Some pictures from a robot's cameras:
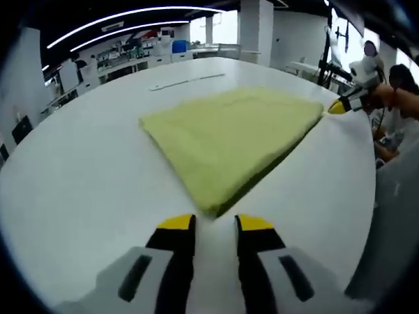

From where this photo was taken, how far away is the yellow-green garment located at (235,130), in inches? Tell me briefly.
The yellow-green garment located at (235,130) sits about 8.9 in away.
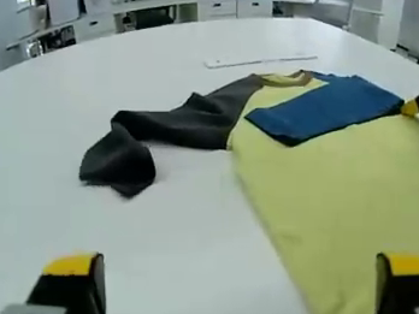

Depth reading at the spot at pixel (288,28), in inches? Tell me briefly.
Estimated at 34.8 in.
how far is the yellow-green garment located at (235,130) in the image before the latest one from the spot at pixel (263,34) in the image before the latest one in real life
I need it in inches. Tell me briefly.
It comes to 174.6 in.
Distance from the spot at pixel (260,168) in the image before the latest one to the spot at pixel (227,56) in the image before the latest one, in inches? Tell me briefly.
The distance is about 112.6 in.
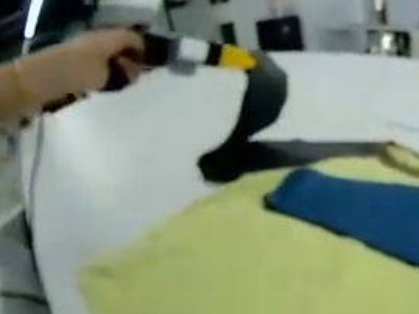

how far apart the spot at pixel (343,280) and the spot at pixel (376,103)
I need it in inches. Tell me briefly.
The distance is about 17.8 in.
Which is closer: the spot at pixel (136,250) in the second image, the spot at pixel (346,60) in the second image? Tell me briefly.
Pretty sure it's the spot at pixel (136,250) in the second image.
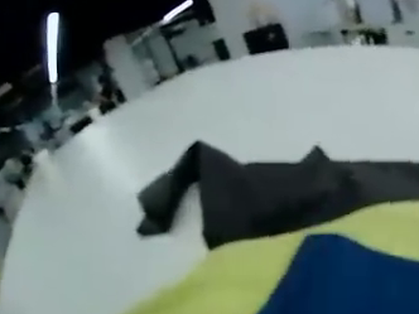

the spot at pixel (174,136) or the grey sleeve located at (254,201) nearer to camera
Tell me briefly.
The grey sleeve located at (254,201) sits closer.
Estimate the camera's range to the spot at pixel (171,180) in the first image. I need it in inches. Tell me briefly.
The spot at pixel (171,180) in the first image sits about 6.3 in away.
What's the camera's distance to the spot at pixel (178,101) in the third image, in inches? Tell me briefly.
Its depth is about 37.4 in.
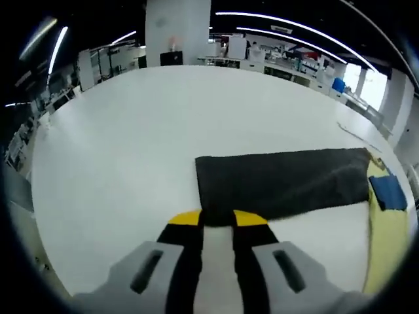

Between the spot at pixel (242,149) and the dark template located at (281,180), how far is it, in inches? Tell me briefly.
Roughly 2.9 in in a straight line.
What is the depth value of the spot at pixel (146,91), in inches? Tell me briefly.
Maybe 16.5 in.
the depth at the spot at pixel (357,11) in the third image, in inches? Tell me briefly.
Roughly 91.6 in from the viewpoint.
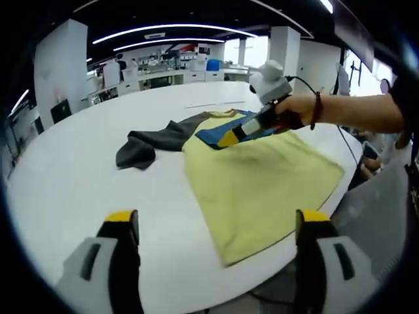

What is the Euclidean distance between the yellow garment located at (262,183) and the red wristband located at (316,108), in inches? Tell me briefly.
roughly 6.7 in
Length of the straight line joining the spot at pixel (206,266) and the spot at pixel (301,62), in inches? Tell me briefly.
Just about 231.4 in.
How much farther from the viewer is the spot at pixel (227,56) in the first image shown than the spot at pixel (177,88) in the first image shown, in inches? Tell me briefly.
About 73.9 in.
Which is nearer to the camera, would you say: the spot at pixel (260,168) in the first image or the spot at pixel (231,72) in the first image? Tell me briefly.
The spot at pixel (260,168) in the first image is nearer the lens.
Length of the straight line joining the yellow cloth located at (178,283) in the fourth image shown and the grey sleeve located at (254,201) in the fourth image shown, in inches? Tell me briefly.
3.5 in
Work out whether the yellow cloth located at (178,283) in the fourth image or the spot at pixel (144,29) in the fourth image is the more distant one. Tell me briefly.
My answer is the spot at pixel (144,29) in the fourth image.
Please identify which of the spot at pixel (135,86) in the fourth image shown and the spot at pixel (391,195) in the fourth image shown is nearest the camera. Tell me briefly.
Closer: the spot at pixel (391,195) in the fourth image shown
